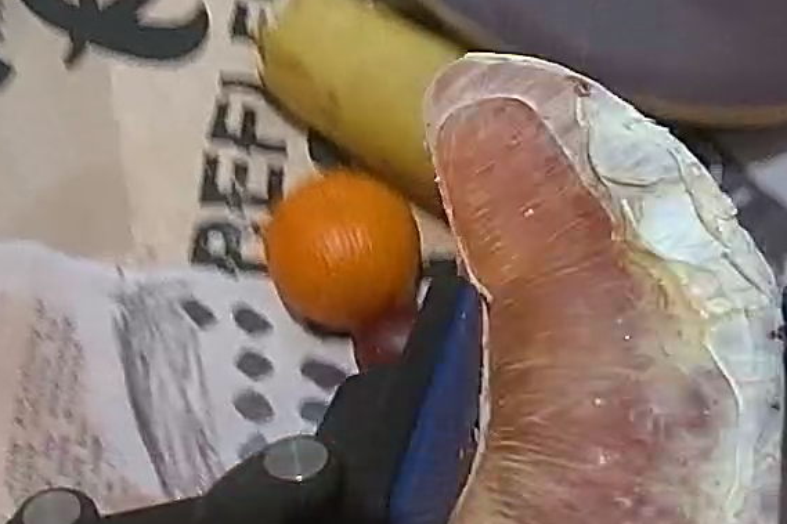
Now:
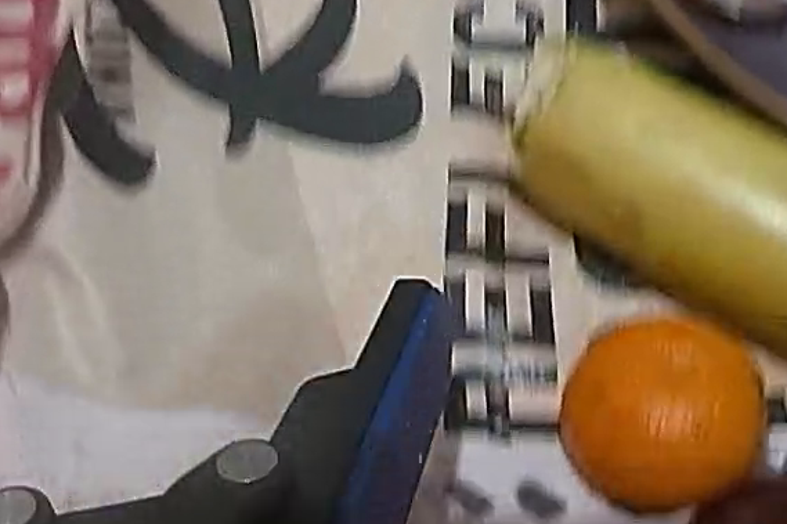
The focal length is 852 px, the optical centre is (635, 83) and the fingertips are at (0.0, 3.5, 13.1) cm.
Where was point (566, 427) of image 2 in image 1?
[266, 256]
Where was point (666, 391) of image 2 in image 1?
[337, 229]
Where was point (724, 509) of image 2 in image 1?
[377, 326]
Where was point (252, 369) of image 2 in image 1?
[63, 216]
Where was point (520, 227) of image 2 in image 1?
[270, 123]
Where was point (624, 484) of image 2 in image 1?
[300, 297]
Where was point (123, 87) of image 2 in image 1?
out of view
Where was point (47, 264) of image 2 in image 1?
out of view
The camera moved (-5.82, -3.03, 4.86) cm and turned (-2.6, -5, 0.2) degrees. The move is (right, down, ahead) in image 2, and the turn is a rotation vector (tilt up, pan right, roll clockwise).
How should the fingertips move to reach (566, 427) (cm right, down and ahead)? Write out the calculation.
In image 1: (266, 256)
Lens distortion: noticeable, but triangulation still works here
With the camera's turn undone = (266, 256) rotated by (2.6, 5, -0.2) degrees = (354, 212)
Disparity in y = 212 - 427 = -215 px
Pixels from centre = 212 - 83 = 129 px
Depth = (focal length * move down - pixels from centre * move ahead) / disparity = (852 * (-3.03) - 129 * 4.86) / (-215) = (-2581.56 - 626.94) / (-215) = -3208.5 / (-215) = 14.9 cm
Right of the camera ~ -1.3 cm
Down from the camera ~ 6.4 cm
Offset = (right, down, depth) - fingertips = (-1.3, 6.4, 14.9) - (0.0, 3.5, 13.1) = (-1.3, 2.9, 1.8) cm
Would closing now pinch that exact spot? no
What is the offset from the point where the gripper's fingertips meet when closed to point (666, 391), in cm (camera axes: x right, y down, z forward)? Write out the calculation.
In image 1: (337, 229)
Lens distortion: too large to triangulate
Depth by eye ~ 14.1 cm
Right of the camera ~ 0.5 cm
Down from the camera ~ 5.4 cm
Offset = (right, down, depth) - fingertips = (0.5, 5.4, 14.1) - (0.0, 3.5, 13.1) = (0.5, 1.9, 1.0) cm
Would closing now pinch that exact spot? no
